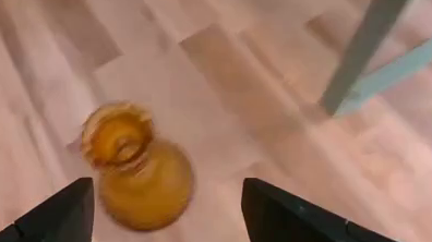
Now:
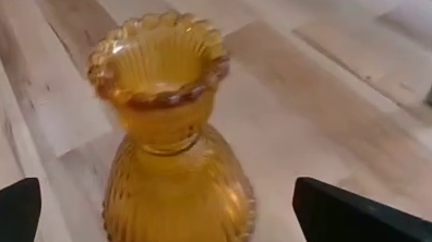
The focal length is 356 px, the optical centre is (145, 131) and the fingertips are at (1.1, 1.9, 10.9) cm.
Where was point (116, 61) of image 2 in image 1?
[94, 138]
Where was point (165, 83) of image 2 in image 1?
[127, 147]
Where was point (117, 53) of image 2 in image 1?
[94, 134]
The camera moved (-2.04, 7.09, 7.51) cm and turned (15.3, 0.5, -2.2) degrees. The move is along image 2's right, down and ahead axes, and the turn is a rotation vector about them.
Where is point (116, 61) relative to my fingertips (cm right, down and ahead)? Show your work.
In image 1: (94, 138)
Lens distortion: small
Corrected for the turn = (94, 138) rotated by (-15.3, -0.5, 2.2) degrees = (86, 234)
Shift in y = 234 - 61 = 173 px
Pixels from centre = 234 - 131 = 103 px
Depth = (focal length * move down - pixels from centre * move ahead) / shift = (356 * 7.09 - 103 * 7.51) / 173 = (2524.04 - 773.53) / 173 = 1750.51 / 173 = 10.1 cm
Right of the camera = (x - centre x) * depth / focal length = (116 - 145) * 10.1 / 356 = -0.8 cm
Down from the camera = (y - centre y) * depth / focal length = (61 - 131) * 10.1 / 356 = -2.0 cm
Offset = (right, down, depth) - fingertips = (-0.8, -2.0, 10.1) - (1.1, 1.9, 10.9) = (-1.9, -3.9, -0.8) cm
Would closing now pinch that exact spot? no
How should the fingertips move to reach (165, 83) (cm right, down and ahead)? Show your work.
In image 1: (127, 147)
Lens distortion: small
Corrected for the turn = (127, 147) rotated by (-15.3, -0.5, 2.2) degrees = (120, 245)
Shift in y = 245 - 83 = 162 px
Pixels from centre = 245 - 131 = 114 px
Depth = (focal length * move down - pixels from centre * move ahead) / shift = (356 * 7.09 - 114 * 7.51) / 162 = (2524.04 - 856.14) / 162 = 1667.9 / 162 = 10.3 cm
Right of the camera = (x - centre x) * depth / focal length = (165 - 145) * 10.3 / 356 = 0.6 cm
Down from the camera = (y - centre y) * depth / focal length = (83 - 131) * 10.3 / 356 = -1.4 cm
Offset = (right, down, depth) - fingertips = (0.6, -1.4, 10.3) - (1.1, 1.9, 10.9) = (-0.5, -3.3, -0.6) cm
Would closing now pinch that exact spot? no
